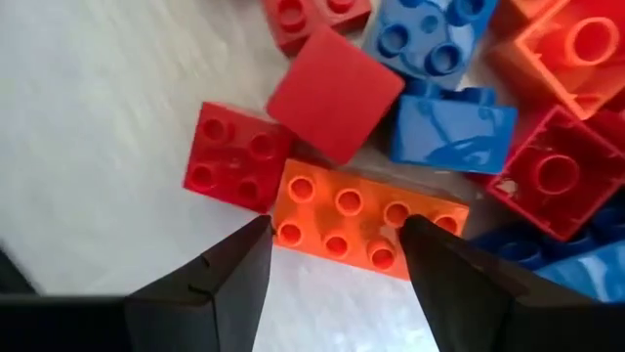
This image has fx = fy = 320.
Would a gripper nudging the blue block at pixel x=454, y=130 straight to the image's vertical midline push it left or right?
left
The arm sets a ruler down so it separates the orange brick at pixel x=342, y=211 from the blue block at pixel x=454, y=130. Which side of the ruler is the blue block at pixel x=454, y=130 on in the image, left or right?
right
